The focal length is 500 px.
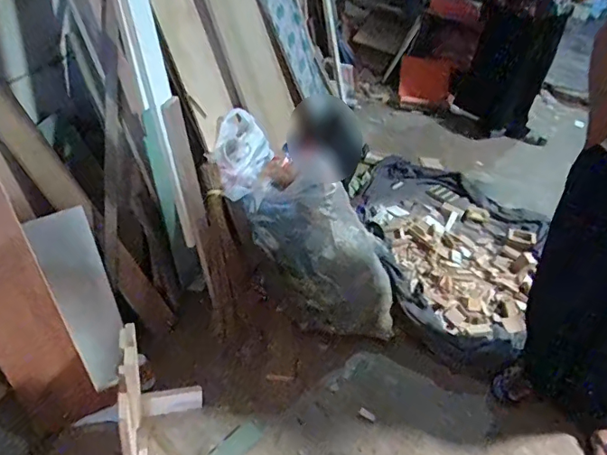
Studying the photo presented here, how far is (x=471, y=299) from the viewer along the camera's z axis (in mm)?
1834

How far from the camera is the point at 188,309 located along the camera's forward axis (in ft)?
5.354

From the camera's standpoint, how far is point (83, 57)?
155.4 cm

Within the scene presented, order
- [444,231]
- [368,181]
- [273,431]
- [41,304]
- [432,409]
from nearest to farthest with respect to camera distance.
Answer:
[41,304] < [273,431] < [432,409] < [444,231] < [368,181]

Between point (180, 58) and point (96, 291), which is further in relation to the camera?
point (180, 58)

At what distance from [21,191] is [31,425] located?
1.952 feet

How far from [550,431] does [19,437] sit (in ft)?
4.621

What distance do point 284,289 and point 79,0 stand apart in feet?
3.261

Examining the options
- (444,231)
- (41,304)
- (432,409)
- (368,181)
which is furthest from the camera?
(368,181)

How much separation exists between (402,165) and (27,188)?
1.787 meters

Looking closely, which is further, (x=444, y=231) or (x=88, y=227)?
(x=444, y=231)

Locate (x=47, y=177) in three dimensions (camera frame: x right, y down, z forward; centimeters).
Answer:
(-68.3, -13.4, 134.2)

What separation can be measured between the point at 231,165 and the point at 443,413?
99.7cm

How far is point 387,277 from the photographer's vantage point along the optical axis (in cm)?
168.3

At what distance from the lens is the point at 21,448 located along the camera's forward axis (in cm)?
120.4

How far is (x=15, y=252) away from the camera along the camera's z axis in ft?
3.372

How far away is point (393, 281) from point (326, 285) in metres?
0.265

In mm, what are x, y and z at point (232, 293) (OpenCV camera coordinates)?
(-222, 208, 1577)

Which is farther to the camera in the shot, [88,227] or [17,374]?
[88,227]

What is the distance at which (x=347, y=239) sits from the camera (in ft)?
5.202

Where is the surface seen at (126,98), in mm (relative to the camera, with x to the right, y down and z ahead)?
(-534, -389, 1521)

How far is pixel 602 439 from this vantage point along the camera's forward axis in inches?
56.06

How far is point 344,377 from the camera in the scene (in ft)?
5.069
